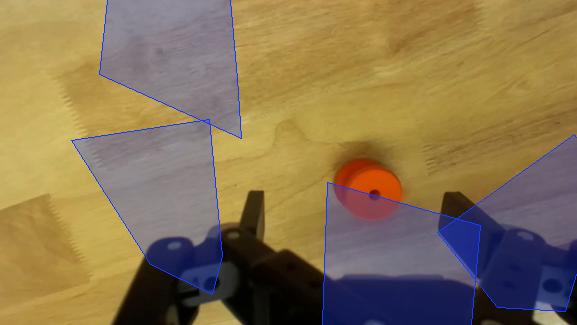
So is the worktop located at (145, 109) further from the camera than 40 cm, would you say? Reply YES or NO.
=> NO
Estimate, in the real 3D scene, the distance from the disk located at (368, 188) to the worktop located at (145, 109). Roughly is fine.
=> 16 cm
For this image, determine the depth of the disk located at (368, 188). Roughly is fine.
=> 21 cm
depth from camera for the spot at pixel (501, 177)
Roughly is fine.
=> 23 cm
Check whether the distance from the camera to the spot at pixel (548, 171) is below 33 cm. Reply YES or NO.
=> YES
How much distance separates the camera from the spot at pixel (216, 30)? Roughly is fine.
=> 21 cm
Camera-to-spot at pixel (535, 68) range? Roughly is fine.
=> 21 cm
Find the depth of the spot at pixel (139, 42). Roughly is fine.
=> 21 cm
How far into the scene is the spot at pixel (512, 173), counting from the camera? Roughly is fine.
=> 23 cm
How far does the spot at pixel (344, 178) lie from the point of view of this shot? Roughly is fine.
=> 22 cm
